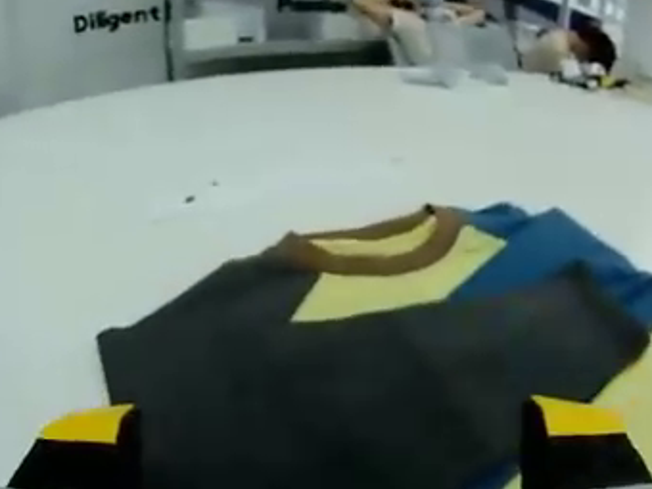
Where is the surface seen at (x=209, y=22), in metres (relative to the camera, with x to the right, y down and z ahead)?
(-0.551, -1.040, 1.658)

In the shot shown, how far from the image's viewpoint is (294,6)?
2.319m

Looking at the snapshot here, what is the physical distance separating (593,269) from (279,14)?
258.9 centimetres

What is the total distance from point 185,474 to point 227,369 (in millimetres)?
60

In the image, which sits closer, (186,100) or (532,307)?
(532,307)

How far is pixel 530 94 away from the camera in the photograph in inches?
33.65

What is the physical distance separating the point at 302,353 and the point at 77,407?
0.117m

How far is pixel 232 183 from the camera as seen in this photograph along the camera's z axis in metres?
0.366

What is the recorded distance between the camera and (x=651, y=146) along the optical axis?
589 mm

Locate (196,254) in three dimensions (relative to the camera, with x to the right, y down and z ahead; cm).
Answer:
(-8.9, 0.7, 27.1)

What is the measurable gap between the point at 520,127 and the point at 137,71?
2236 millimetres

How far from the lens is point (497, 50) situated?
1.355 m

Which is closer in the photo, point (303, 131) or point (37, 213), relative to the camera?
point (37, 213)

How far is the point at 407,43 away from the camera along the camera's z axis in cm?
168.3

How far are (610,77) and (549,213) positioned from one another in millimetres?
1300

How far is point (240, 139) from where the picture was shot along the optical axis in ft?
1.557

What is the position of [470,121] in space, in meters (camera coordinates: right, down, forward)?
(0.224, -0.188, 0.582)

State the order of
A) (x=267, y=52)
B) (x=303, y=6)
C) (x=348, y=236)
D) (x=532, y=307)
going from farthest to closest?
(x=303, y=6)
(x=267, y=52)
(x=348, y=236)
(x=532, y=307)

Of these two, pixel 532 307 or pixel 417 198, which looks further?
pixel 417 198

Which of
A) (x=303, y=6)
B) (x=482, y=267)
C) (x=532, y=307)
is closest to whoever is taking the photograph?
(x=532, y=307)

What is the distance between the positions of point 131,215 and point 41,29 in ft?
7.531

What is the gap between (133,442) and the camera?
92 millimetres

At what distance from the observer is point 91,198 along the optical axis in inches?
13.30
